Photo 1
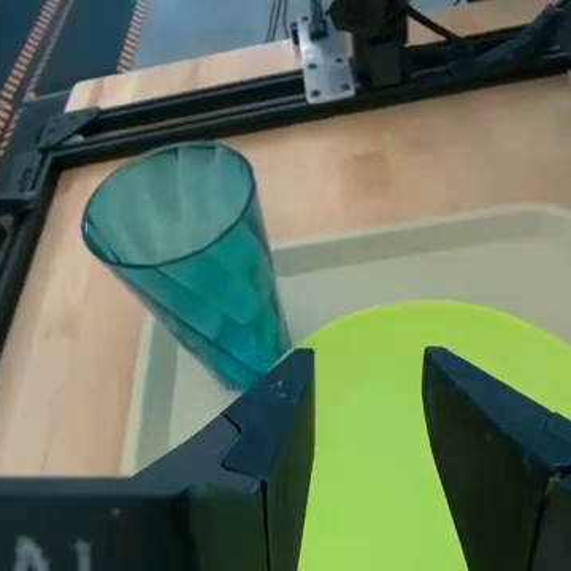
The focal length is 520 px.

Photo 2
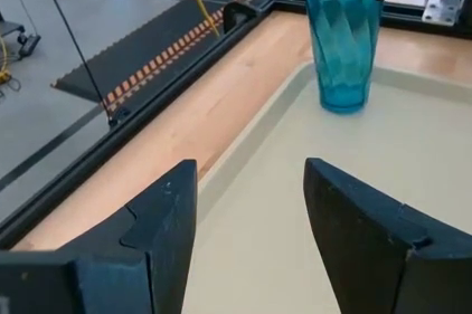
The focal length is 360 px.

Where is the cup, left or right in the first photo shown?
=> left
